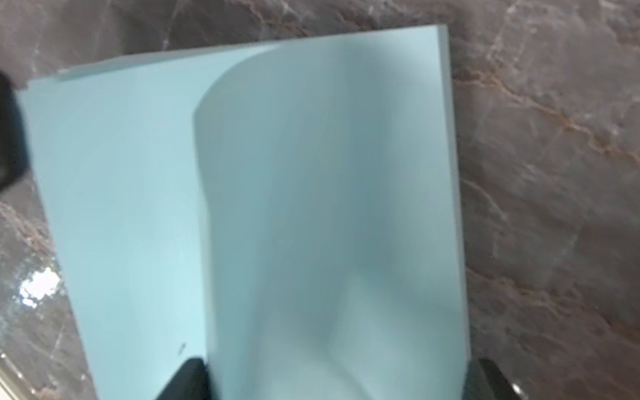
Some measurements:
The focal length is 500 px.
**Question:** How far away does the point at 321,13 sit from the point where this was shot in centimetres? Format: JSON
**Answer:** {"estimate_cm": 10.3}

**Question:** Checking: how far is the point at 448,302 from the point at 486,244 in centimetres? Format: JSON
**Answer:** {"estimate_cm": 1.4}

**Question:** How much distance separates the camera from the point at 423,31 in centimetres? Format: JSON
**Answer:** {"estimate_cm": 9.6}

